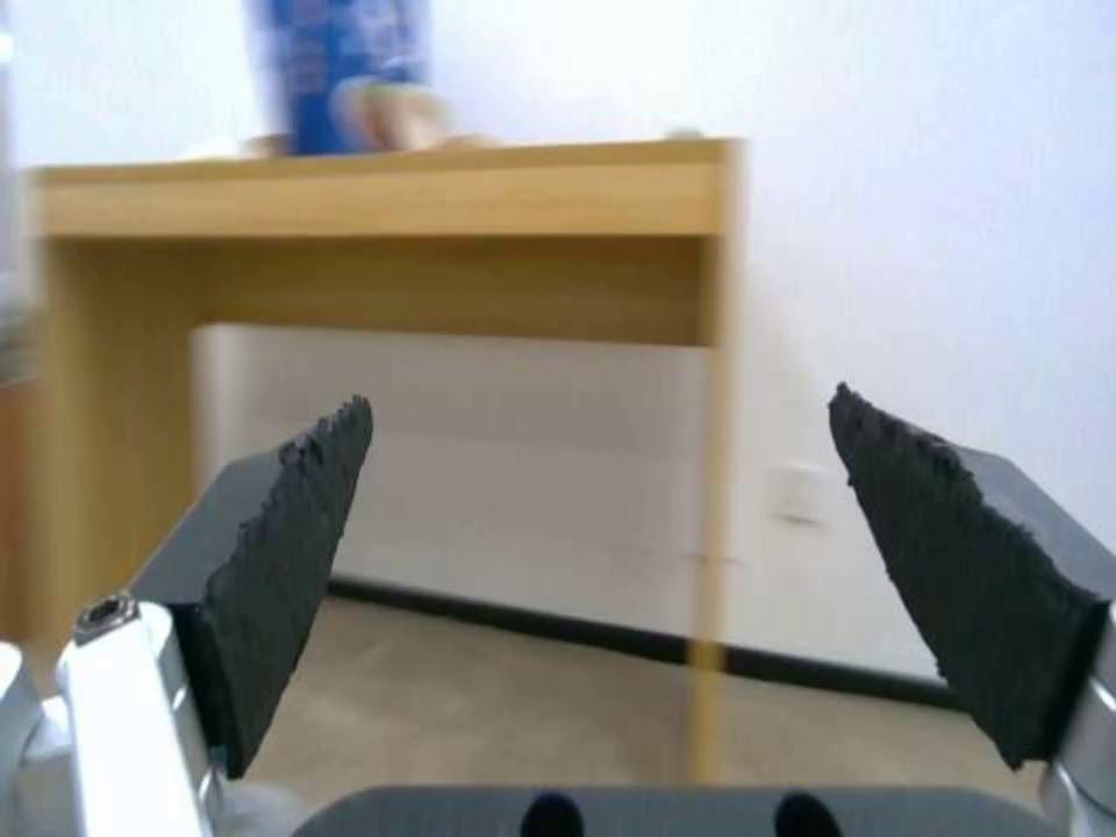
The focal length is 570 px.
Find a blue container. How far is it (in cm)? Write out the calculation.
Pixel: (343, 48)
Edge pixels: (280, 78), (423, 71)
Size in pixels = sqrt((423 - 280)^2 + (78 - 71)^2) = 143 px
True size: about 28.8 cm
Distance from the camera = focal length * true size / size in pixels = 570 * 28.8 / 143 = 114.8 cm
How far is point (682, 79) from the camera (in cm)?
125.4
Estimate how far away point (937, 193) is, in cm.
113.2
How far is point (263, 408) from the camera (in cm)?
160.9
